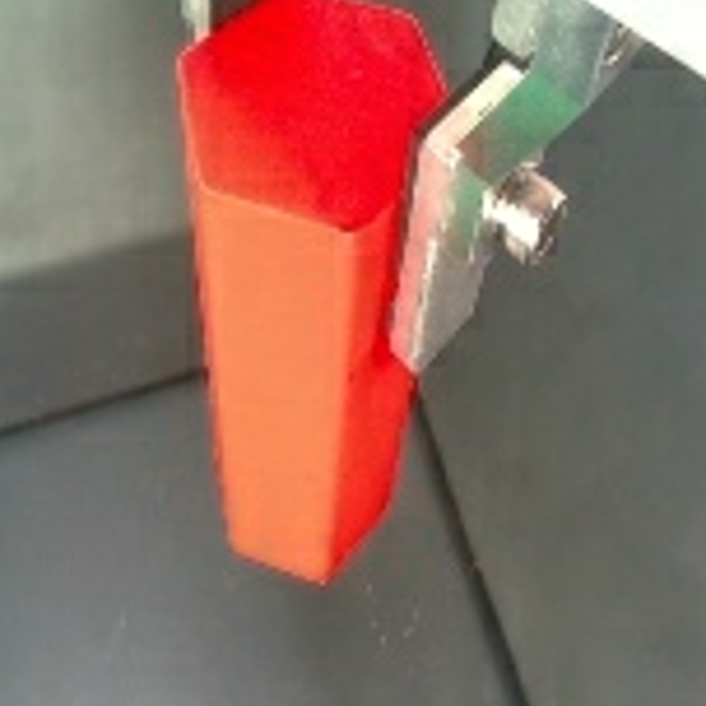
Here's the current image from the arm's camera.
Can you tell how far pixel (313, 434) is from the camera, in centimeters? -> Measured from the camera, pixel (313, 434) is 15.2 cm away.
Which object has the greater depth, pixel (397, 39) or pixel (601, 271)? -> Comparing pixel (397, 39) with pixel (601, 271), the object at greater depth is pixel (601, 271).
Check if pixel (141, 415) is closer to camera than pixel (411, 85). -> no
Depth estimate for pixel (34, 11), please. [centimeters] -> Pixel (34, 11) is at a depth of 32.1 cm.
